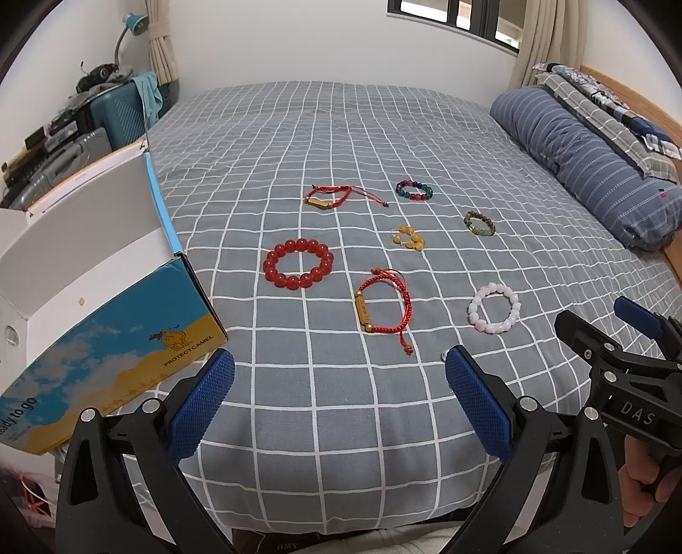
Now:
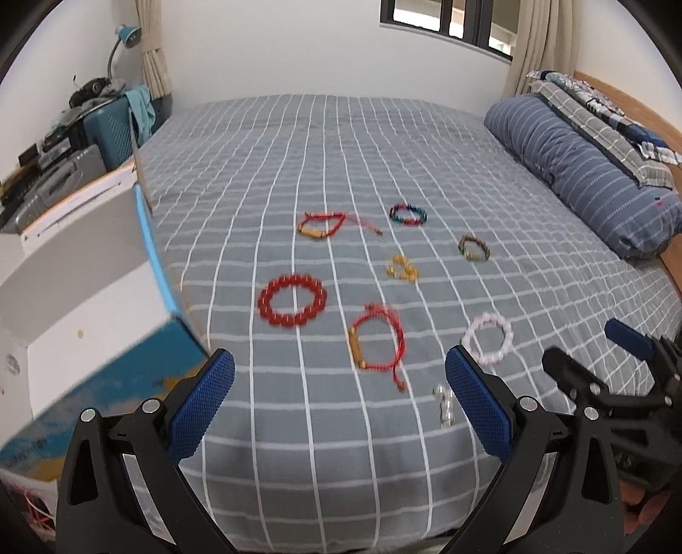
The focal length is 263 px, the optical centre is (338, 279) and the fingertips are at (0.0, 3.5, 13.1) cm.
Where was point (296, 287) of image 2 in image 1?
[302, 252]
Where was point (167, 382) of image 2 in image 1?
[166, 335]
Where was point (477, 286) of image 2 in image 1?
[483, 258]
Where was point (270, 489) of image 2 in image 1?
[268, 460]
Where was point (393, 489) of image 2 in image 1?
[400, 461]
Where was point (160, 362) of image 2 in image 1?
[163, 311]
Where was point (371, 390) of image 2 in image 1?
[378, 352]
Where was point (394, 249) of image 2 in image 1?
[401, 221]
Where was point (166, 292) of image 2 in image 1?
[174, 242]
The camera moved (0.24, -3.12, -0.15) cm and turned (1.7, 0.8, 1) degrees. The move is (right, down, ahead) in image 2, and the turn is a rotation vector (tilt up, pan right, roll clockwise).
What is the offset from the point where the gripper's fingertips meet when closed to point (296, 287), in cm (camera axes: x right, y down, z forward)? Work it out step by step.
Same point in image 1: (302, 252)
Lens distortion: small
Corrected for the turn = (302, 252) rotated by (-1.7, -0.8, -1) degrees = (298, 260)
Shift in y = 260 - 287 = -27 px
Pixels from centre = 260 - 279 = -19 px
Depth = (focal length * move down - pixels from centre * move ahead) / shift = (263 * (-3.12) - (-19) * (-0.15)) / (-27) = (-820.56 - 2.85) / (-27) = -823.41 / (-27) = 30.5 cm
Right of the camera = (x - centre x) * depth / focal length = (296 - 338) * 30.5 / 263 = -4.9 cm
Down from the camera = (y - centre y) * depth / focal length = (287 - 279) * 30.5 / 263 = 0.9 cm
From the fingertips = (right, down, depth) - fingertips = (-4.9, 0.9, 30.5) - (0.0, 3.5, 13.1) = (-4.9, -2.6, 17.4) cm
Between the fingers? no
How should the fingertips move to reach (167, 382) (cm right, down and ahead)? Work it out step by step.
Same point in image 1: (166, 335)
Lens distortion: too large to triangulate
Estimated depth: about 16.3 cm
Right of the camera: about -13.5 cm
Down from the camera: about 8.1 cm
From the fingertips = (right, down, depth) - fingertips = (-13.5, 8.1, 16.3) - (0.0, 3.5, 13.1) = (-13.5, 4.6, 3.2) cm
Between the fingers? no
